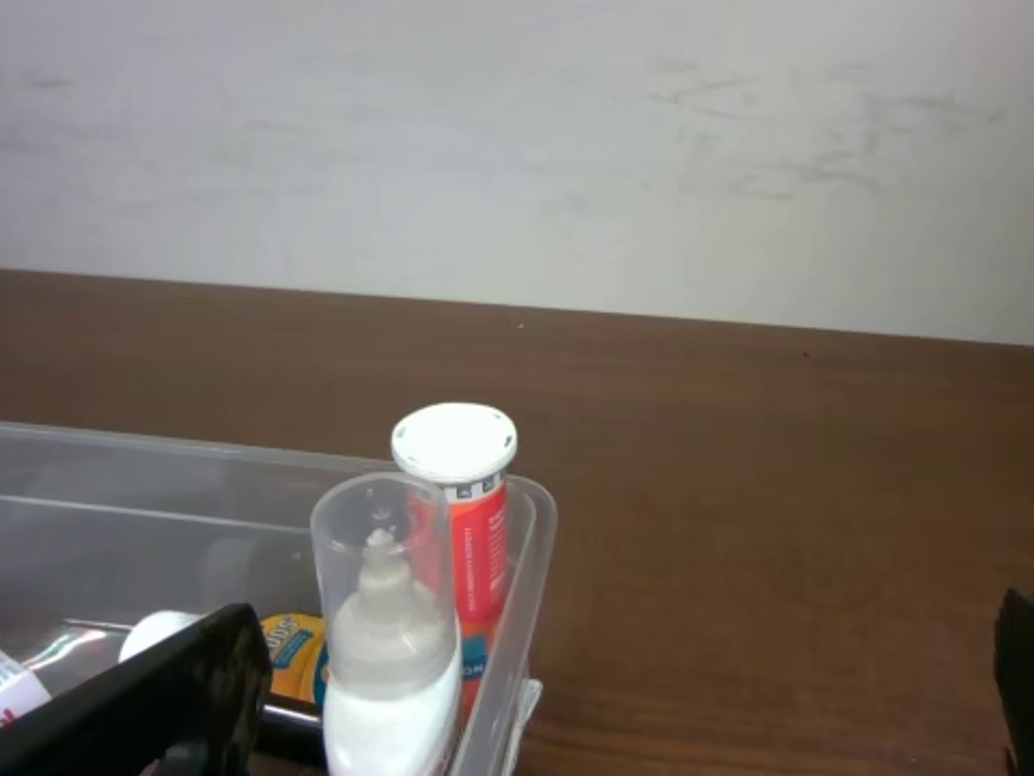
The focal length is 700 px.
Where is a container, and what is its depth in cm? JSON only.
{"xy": [95, 529], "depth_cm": 27.5}
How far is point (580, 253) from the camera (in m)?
0.61
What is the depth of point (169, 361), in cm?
52.0
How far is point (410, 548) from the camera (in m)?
0.16
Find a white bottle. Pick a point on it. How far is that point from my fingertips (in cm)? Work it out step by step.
Where the fingertips would meet: at (601, 642), depth: about 9.5 cm
White bottle: at (390, 624), depth: about 15.7 cm
Ahead = object depth - fingertip depth = 15.7 - 9.5 = 6.2 cm
Right of the fingertips: about -4.8 cm
Down from the fingertips: about 1.9 cm
Straight-line distance = sqrt(ahead^2 + right^2 + down^2) = sqrt(6.2^2 + (-4.8)^2 + 1.9^2) = 8.1 cm
